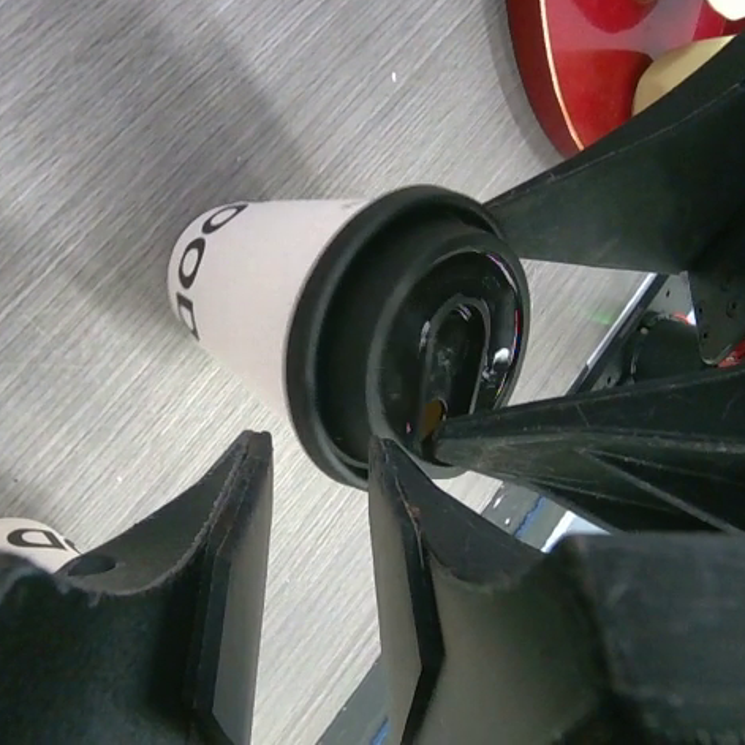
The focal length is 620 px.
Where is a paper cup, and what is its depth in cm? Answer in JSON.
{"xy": [370, 317], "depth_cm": 15.1}
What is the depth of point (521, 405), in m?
0.15
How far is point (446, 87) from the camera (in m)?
0.31
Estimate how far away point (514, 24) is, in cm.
32.4
